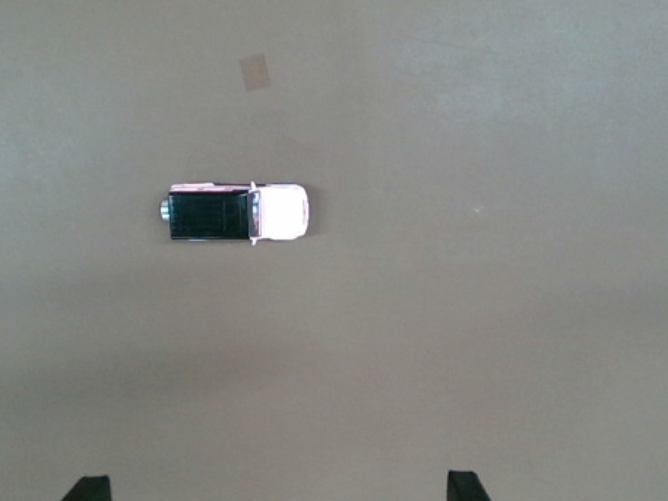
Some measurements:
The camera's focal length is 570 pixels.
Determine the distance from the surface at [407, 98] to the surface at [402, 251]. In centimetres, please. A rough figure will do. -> 14
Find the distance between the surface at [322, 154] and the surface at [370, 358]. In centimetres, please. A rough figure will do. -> 21
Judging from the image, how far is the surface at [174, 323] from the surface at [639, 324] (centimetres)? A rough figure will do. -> 46
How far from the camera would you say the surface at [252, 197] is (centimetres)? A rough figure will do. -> 51
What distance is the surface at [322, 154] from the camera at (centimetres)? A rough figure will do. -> 53
